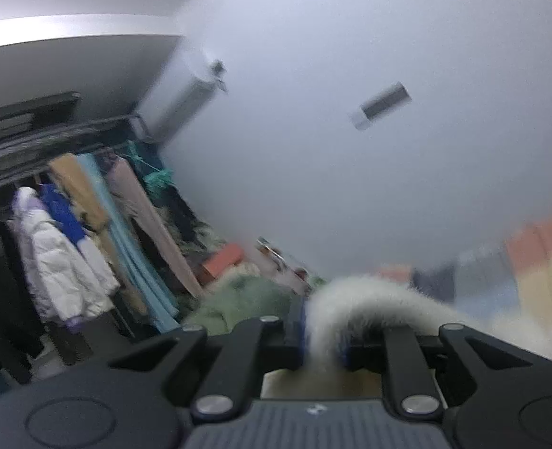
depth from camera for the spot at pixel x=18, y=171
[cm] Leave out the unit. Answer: 154.3
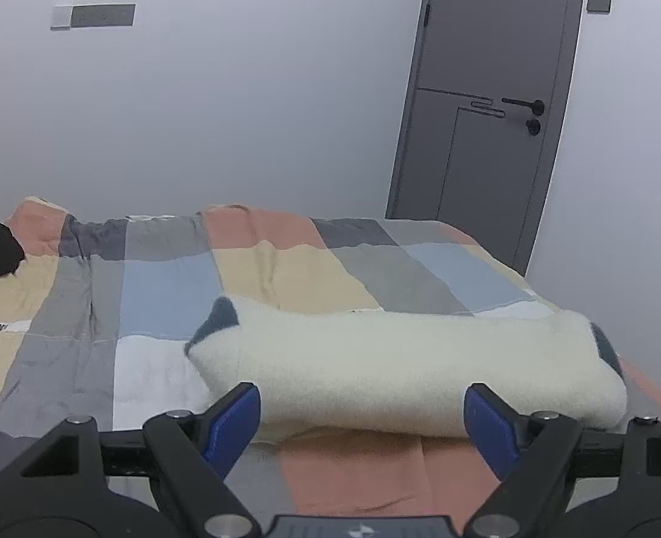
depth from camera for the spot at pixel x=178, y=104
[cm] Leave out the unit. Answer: 164.4
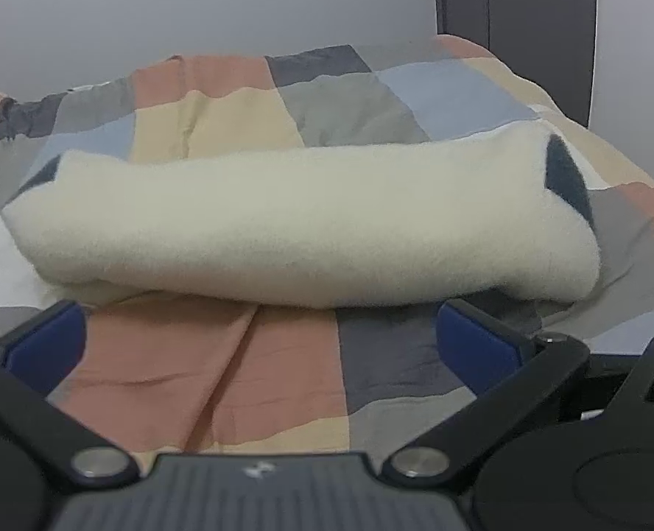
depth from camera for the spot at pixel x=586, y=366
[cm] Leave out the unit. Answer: 8.8
